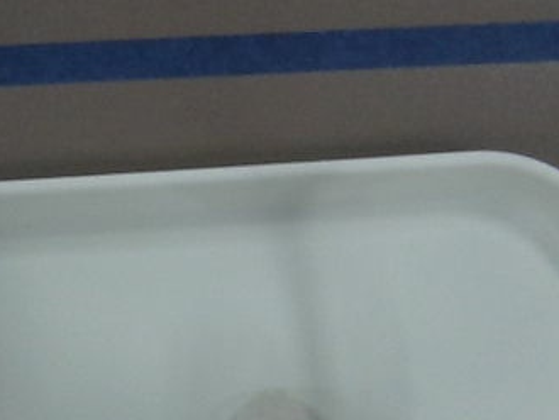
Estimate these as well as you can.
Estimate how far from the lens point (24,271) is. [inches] 6.8
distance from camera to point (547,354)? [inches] 7.0
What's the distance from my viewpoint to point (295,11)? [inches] 7.5
